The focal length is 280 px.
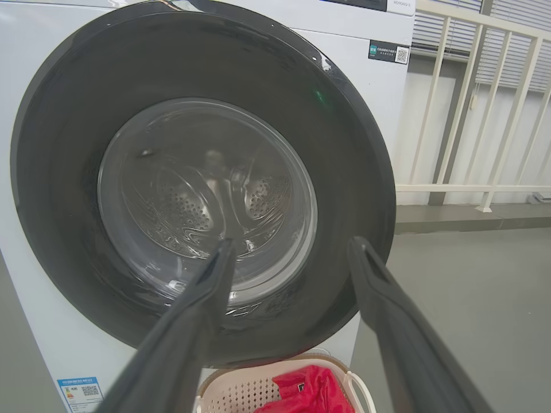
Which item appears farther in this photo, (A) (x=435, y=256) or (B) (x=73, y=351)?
(A) (x=435, y=256)

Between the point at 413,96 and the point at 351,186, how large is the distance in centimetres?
146.6

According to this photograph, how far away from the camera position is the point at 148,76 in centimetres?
34.1

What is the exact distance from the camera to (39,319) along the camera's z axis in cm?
46.1

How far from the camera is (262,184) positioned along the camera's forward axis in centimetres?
48.9

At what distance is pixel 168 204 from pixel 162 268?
112 mm

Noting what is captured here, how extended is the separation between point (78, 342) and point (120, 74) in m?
0.451

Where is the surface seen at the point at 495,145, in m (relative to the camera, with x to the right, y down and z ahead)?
(1.387, -0.386, 1.671)

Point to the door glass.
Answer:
(205, 195)

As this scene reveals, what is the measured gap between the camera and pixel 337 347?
1.998 feet

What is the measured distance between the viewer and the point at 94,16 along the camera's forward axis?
0.354m

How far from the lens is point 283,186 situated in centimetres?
48.5

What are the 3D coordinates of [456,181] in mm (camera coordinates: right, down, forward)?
(1214, -167, 1799)

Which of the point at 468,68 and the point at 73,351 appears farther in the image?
the point at 468,68

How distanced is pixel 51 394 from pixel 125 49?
0.751m

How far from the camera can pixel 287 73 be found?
315 millimetres

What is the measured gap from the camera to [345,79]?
304mm

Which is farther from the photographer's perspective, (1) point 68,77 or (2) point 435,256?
(2) point 435,256
